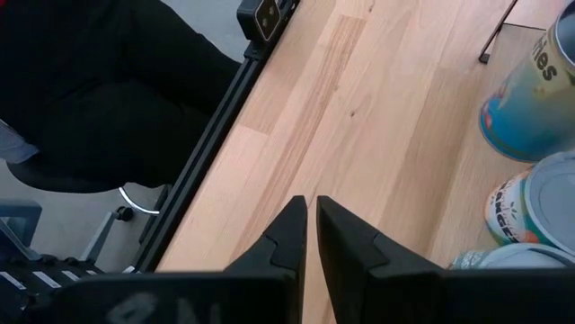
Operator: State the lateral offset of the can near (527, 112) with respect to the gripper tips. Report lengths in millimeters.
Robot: 150 mm right
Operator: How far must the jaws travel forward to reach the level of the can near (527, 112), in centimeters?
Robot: about 9.7 cm
